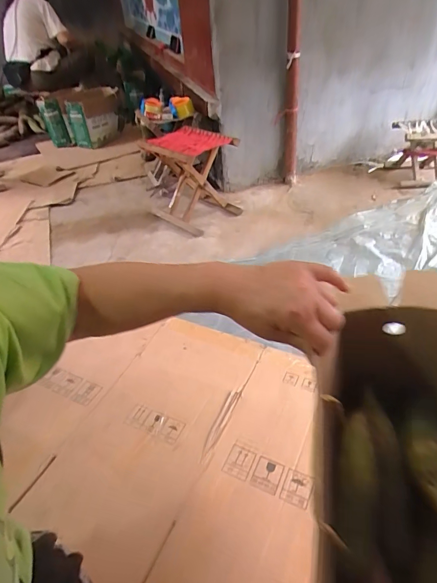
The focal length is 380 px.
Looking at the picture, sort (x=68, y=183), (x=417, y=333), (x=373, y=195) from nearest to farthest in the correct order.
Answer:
(x=417, y=333), (x=373, y=195), (x=68, y=183)

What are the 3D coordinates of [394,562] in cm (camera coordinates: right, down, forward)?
(20.3, 31.4, 43.9)

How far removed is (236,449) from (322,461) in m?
0.361

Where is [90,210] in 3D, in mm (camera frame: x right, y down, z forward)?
(-632, -399, 1878)

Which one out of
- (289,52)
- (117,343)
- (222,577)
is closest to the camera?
(222,577)

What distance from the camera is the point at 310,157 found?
1.820 metres

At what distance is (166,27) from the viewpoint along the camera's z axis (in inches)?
93.18

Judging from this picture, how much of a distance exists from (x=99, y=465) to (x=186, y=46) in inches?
76.20

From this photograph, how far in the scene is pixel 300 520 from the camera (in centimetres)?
70.7

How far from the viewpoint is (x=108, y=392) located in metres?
0.977

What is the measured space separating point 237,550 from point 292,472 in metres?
0.179

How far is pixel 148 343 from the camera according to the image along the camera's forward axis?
3.487ft

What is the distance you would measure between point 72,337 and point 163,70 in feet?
8.344

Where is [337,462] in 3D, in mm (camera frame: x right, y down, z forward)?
(152, 218, 485)

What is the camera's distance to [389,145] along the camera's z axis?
202.2cm

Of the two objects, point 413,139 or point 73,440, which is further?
point 413,139

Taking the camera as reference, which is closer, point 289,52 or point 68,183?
point 289,52

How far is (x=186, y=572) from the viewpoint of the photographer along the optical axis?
66.2 centimetres

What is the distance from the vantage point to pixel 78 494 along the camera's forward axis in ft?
2.556

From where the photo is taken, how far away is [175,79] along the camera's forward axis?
85.45 inches

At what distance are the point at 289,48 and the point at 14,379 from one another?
160.8 cm

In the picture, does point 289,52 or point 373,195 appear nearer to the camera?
point 289,52

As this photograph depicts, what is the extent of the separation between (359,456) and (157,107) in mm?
1776
